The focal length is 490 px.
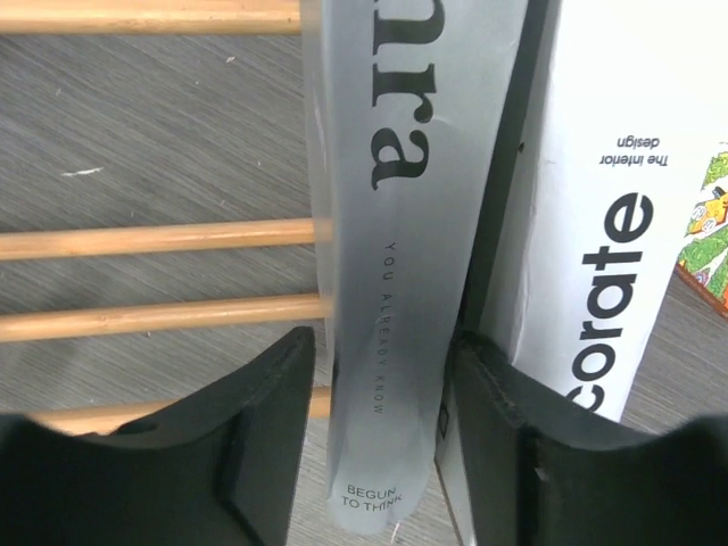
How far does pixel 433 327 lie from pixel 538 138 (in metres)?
0.05

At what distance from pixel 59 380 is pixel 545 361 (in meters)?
0.31

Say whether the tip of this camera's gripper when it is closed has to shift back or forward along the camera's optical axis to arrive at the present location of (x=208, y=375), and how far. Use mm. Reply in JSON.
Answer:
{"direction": "forward", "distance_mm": 174}

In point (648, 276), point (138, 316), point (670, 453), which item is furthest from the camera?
point (138, 316)

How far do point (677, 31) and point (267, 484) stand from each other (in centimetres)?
11.5

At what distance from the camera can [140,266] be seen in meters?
0.33

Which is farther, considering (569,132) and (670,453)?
(569,132)

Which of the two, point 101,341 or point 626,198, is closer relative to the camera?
point 626,198

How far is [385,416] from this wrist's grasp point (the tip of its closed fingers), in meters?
0.02

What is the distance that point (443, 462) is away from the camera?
157 mm

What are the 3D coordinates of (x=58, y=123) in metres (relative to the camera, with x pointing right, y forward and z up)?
(-0.199, 0.331, 0.098)

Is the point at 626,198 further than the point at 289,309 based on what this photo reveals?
No

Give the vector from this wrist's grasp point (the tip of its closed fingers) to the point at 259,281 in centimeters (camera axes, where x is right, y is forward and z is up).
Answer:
(-7.4, 18.2, 1.4)

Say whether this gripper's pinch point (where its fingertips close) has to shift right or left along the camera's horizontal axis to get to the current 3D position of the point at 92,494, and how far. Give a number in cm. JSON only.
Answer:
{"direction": "left", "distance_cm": 3.1}

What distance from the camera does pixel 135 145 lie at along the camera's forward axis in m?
0.33

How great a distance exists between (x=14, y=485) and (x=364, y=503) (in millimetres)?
149

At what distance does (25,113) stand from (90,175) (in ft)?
0.19

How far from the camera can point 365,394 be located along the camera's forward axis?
137mm

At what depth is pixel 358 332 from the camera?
12.3 cm

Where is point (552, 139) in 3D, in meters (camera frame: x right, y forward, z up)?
(0.037, 0.094, 0.026)

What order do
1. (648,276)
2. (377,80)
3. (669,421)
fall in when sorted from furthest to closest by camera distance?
(669,421)
(648,276)
(377,80)

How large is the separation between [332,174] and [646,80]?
0.06m

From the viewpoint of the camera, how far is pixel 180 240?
0.29 meters

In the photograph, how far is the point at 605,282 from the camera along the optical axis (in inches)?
4.28

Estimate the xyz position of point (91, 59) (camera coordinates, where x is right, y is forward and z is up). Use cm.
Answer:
(-18.1, 33.6, 14.2)

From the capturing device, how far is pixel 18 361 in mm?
315

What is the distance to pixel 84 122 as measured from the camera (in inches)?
13.08
